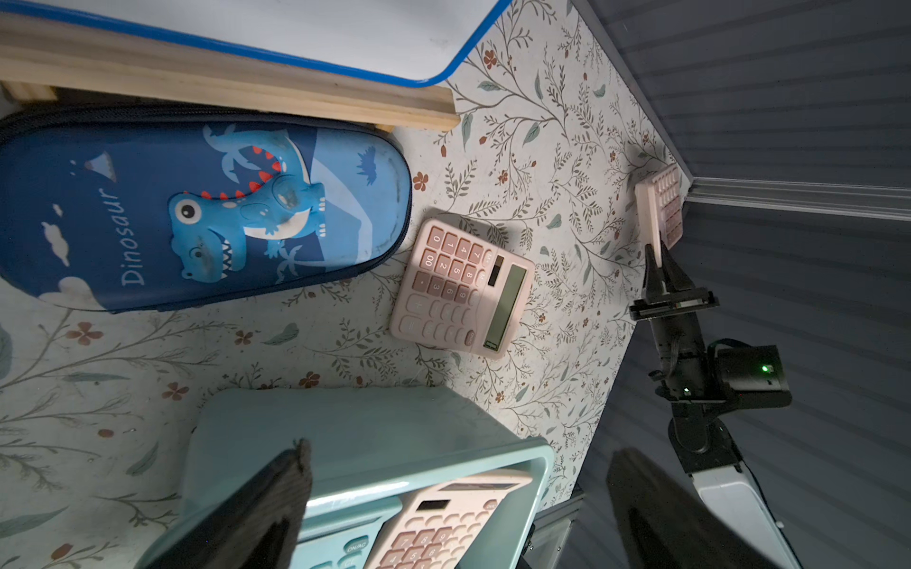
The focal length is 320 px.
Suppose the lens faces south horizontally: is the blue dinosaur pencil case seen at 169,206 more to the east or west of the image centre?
east

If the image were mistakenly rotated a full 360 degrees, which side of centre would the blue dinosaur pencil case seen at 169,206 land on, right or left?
left

